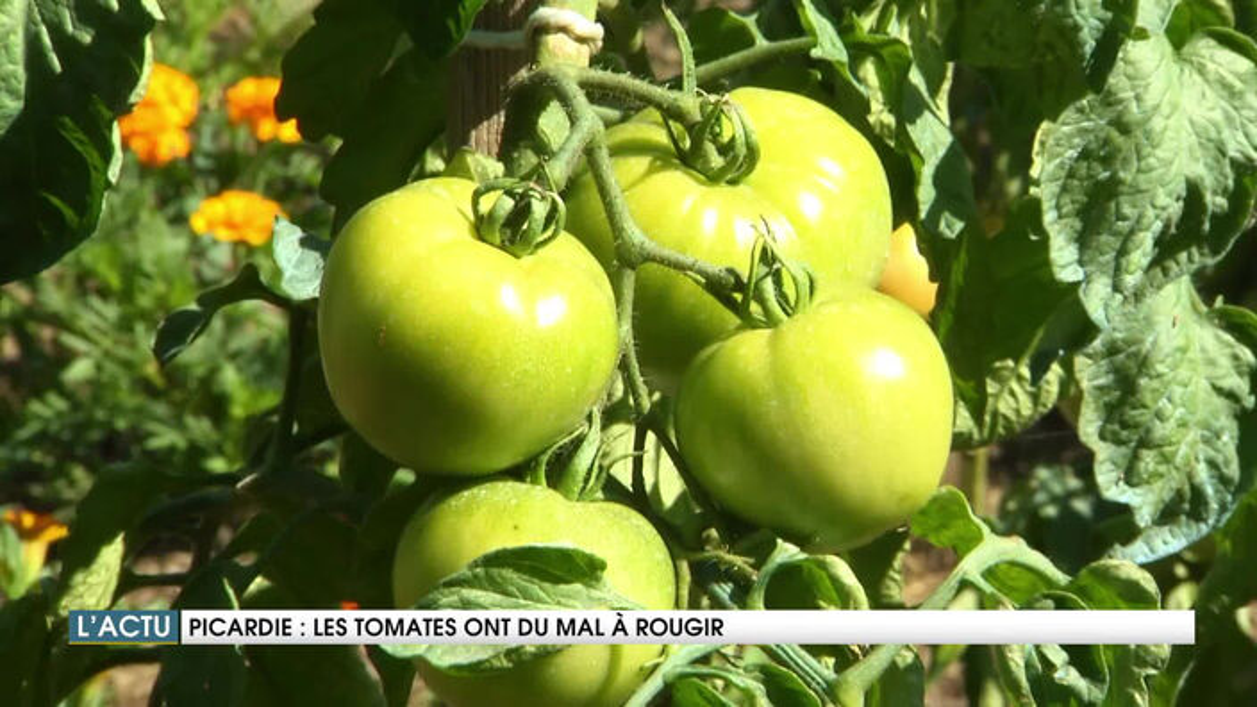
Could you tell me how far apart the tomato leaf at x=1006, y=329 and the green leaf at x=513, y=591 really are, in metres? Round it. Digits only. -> 0.22
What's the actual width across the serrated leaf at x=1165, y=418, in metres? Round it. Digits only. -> 0.05
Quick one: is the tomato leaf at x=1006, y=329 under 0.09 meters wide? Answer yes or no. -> Yes.
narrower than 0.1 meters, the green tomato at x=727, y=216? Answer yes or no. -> Yes.
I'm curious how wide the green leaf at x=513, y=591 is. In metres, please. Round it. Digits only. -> 0.03
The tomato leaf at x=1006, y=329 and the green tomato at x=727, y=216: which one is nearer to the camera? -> green tomato
